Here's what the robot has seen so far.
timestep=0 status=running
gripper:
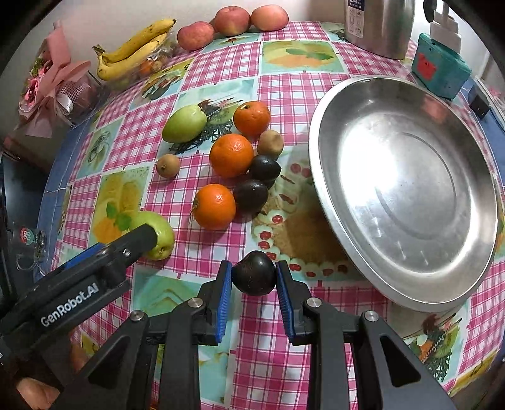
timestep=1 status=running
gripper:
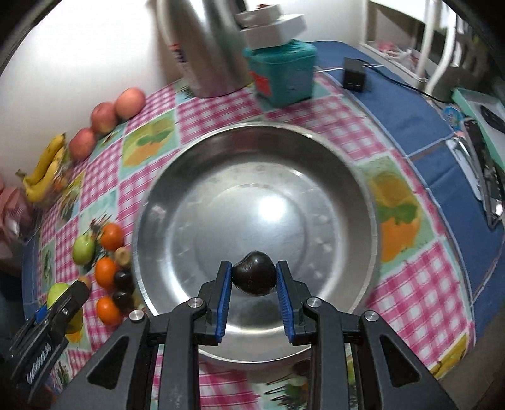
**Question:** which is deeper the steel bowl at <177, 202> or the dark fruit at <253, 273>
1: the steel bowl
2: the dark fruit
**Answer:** 1

